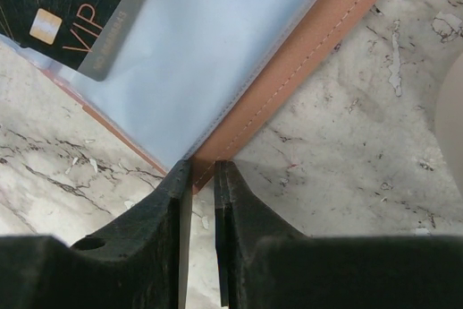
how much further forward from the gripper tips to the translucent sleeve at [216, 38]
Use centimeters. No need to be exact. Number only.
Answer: 2
